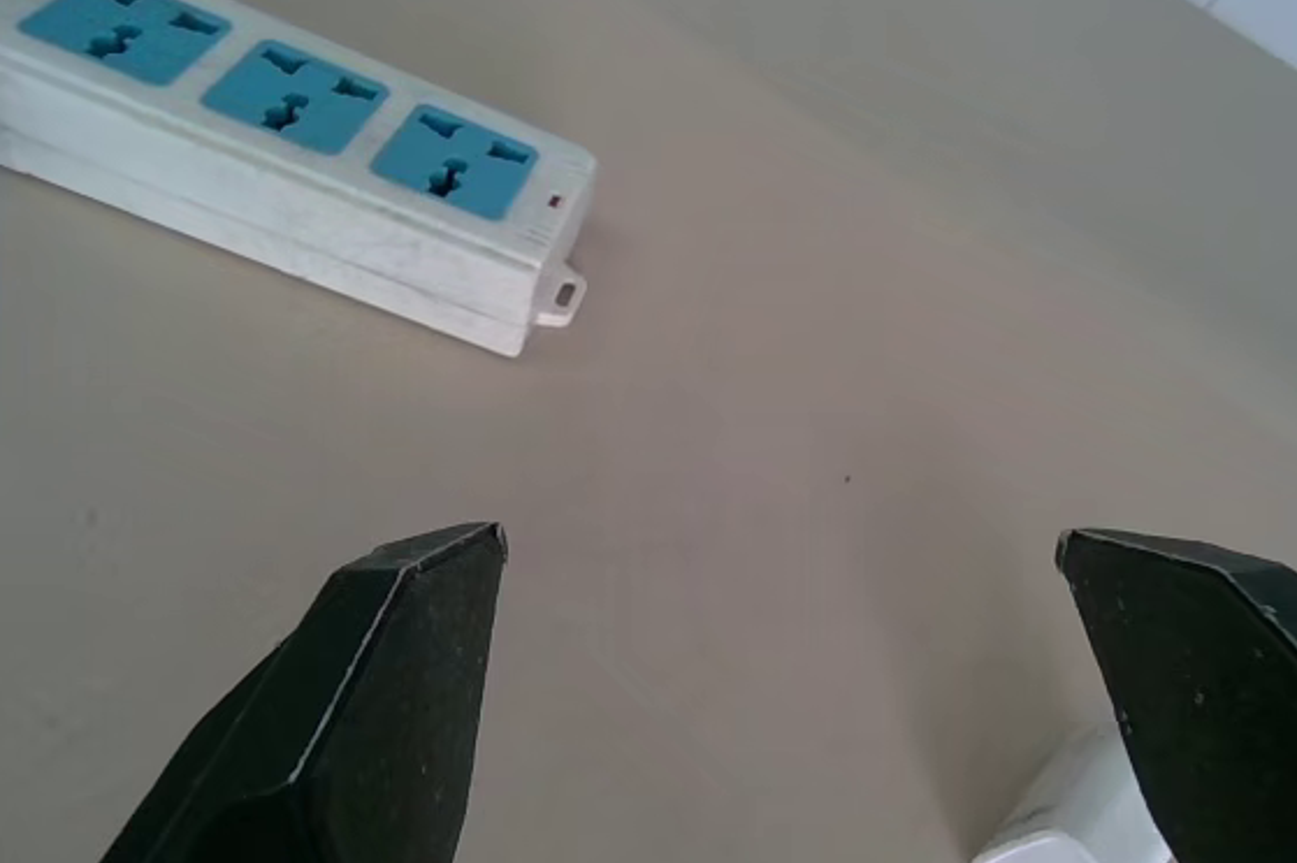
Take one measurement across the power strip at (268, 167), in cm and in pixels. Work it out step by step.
Physical size ≈ 6.0 cm
Endpoints: (238, 250), (317, 37)
Size in the image = √((317 − 238)² + (250 − 37)²) = 227 px
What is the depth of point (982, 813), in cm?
22.9
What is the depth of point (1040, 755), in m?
0.245
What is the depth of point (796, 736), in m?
0.222
